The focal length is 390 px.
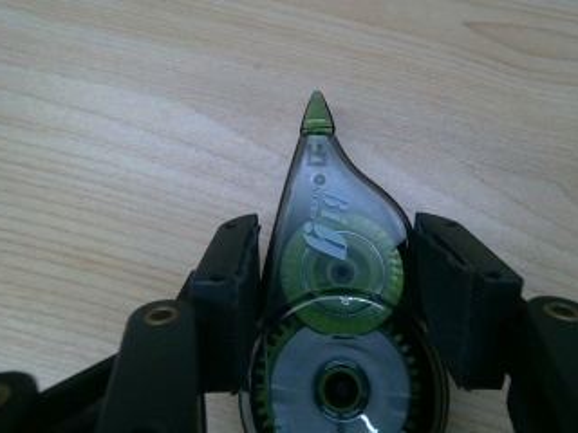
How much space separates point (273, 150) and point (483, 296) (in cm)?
7.8

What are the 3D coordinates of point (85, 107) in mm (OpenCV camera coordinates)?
(-67, -36, 131)

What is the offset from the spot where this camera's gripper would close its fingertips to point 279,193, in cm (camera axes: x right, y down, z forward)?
(-1.6, -1.3, 0.8)

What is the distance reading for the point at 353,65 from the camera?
0.432 feet

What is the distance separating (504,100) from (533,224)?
0.043 meters

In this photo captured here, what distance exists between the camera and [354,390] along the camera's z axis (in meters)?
0.077

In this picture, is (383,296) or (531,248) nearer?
(383,296)

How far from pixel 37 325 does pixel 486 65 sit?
0.161 metres

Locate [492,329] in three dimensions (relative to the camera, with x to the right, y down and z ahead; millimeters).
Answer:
(36, 20, 67)

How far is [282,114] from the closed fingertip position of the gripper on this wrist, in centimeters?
4.5

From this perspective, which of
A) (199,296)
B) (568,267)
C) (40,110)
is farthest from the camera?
(40,110)

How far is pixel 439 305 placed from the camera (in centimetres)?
7.9

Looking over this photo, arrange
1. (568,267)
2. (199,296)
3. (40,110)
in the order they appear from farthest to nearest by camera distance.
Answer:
(40,110), (568,267), (199,296)

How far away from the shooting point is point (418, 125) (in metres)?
0.125

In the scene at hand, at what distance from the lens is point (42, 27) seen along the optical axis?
0.142 metres

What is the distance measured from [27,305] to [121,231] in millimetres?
32

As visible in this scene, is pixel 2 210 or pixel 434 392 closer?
pixel 434 392

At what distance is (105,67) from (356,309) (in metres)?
0.118

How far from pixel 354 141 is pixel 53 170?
0.095 metres

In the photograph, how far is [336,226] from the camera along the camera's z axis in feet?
0.280

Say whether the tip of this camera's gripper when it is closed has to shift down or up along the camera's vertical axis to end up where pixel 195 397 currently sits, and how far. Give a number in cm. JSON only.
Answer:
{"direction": "down", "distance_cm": 1.7}

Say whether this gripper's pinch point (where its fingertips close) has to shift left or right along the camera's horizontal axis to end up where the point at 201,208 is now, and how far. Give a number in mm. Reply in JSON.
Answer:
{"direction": "left", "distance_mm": 39}

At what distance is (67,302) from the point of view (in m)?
0.113

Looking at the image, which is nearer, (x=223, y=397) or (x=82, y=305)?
(x=223, y=397)

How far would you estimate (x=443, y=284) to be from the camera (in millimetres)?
77

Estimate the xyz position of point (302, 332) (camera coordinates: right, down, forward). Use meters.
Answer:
(0.003, 0.023, 0.078)

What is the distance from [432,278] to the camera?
0.267 ft
